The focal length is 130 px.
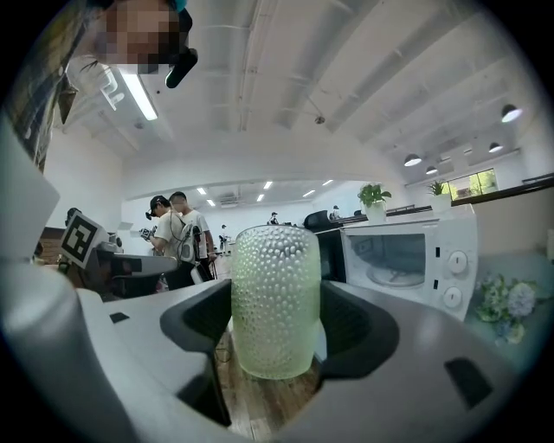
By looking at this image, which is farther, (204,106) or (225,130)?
(225,130)

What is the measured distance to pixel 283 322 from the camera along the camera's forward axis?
2.64 inches

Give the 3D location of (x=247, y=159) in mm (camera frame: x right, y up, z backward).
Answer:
(-695, 1339, -2775)

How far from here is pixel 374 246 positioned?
0.540 meters

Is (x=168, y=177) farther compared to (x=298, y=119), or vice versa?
(x=298, y=119)

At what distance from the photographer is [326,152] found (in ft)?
11.166

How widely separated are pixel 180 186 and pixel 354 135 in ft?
16.188

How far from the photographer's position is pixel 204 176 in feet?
8.111

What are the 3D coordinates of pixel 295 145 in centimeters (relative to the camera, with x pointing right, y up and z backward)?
(46.7, 190.2, -313.3)

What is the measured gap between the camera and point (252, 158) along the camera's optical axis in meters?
2.812

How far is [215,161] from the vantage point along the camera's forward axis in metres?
2.550

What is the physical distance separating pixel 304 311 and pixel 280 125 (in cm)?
383.3

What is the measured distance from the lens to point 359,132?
315.6 centimetres

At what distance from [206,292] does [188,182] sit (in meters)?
3.030

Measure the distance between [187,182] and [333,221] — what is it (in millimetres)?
2795

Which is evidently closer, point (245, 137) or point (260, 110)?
point (260, 110)

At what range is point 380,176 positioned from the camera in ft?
13.162

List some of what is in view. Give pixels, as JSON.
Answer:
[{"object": "pale green dimpled glass cup", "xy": [275, 298]}]
